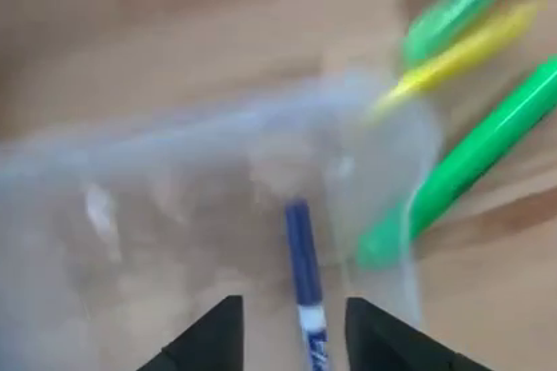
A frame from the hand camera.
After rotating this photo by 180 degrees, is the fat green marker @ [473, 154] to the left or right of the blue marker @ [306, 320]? left
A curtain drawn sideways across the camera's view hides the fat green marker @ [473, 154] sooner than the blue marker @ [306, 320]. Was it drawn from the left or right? right
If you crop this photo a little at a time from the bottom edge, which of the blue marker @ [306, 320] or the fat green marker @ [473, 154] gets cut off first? the blue marker
